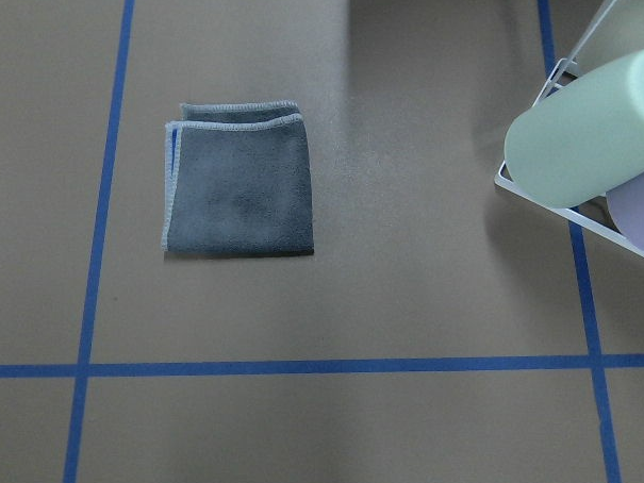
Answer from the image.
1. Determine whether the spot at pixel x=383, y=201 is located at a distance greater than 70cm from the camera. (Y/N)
N
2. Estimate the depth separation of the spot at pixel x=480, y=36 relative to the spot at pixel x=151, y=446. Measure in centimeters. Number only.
8.2
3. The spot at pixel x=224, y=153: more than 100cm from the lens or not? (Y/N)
N
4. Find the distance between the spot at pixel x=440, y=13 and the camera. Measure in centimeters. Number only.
46.4
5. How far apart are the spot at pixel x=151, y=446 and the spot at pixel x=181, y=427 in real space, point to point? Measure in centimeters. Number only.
2.6
